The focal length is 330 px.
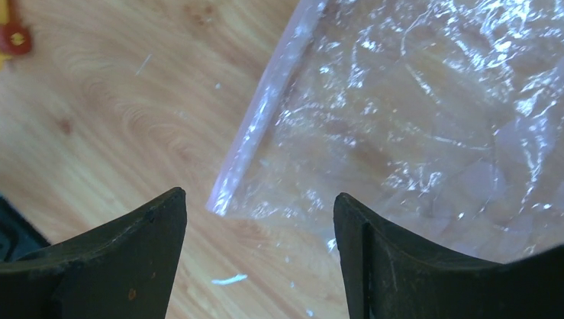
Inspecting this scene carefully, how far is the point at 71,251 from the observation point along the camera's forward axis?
0.078 meters

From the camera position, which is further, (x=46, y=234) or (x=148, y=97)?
(x=46, y=234)

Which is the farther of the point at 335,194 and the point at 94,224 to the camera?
the point at 94,224

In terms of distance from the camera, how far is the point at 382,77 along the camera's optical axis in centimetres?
22.4

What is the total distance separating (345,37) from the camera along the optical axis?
0.742ft

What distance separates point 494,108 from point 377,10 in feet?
0.323

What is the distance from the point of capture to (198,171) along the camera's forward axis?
0.888ft

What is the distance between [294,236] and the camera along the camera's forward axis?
25.7 centimetres

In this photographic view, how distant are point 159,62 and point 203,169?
9.5cm

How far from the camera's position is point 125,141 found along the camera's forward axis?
11.22 inches

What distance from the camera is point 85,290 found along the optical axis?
0.223ft

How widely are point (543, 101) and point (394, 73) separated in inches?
3.52

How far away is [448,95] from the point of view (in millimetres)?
215

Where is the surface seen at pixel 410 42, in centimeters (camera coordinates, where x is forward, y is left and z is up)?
(21.7, -8.4, 7.7)

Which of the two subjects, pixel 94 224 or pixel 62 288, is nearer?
pixel 62 288

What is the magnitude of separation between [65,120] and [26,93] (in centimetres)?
5.3

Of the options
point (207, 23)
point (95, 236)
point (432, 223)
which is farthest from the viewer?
point (207, 23)

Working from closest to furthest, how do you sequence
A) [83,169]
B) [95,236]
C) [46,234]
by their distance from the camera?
1. [95,236]
2. [83,169]
3. [46,234]

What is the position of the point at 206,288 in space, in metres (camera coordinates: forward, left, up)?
(0.286, 0.066, -0.114)

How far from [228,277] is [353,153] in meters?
0.149

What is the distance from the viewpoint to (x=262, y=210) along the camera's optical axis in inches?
10.27

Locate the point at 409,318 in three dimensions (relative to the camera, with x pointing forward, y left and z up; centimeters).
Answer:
(6.8, -2.6, -3.3)

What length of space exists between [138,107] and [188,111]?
0.161 feet
